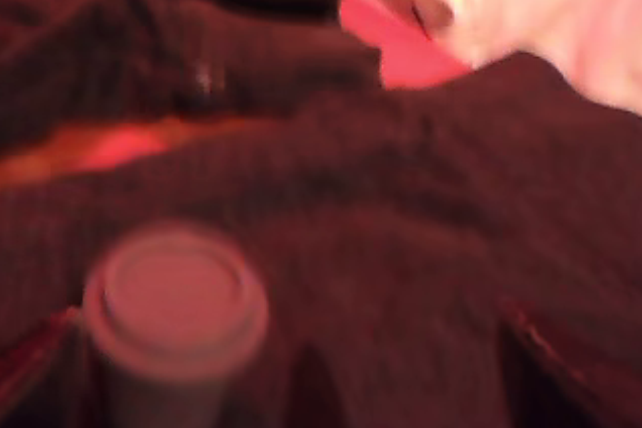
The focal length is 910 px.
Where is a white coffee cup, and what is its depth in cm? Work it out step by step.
Location: (174, 299)
Endpoints: (105, 362), (267, 320)
Size in the image = sqrt((267 - 105)^2 + (362 - 320)^2) = 167 px
True size ≈ 3.2 cm
Depth = focal length * true size / size in the image = 910 * 3.2 / 167 = 17.4 cm
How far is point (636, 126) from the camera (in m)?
0.293
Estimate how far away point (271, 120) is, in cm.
28.7
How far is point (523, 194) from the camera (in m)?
0.266
